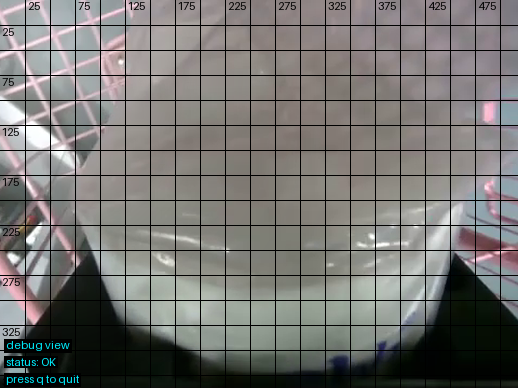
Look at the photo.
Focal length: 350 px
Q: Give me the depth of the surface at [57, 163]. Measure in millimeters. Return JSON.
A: {"result_mm": 587}
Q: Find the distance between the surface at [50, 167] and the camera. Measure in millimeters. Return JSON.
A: {"result_mm": 583}
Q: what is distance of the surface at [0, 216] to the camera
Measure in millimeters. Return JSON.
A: {"result_mm": 632}
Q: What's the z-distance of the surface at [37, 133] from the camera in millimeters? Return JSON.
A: {"result_mm": 553}
